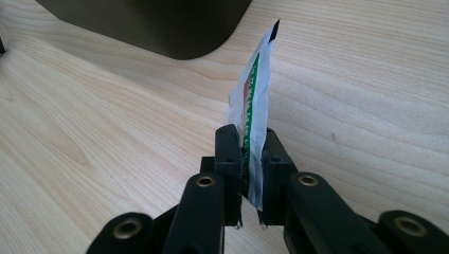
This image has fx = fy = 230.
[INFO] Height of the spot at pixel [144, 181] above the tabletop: 0 cm
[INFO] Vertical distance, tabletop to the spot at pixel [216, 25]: 2 cm
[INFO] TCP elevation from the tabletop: 4 cm
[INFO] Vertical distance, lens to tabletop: 15 cm
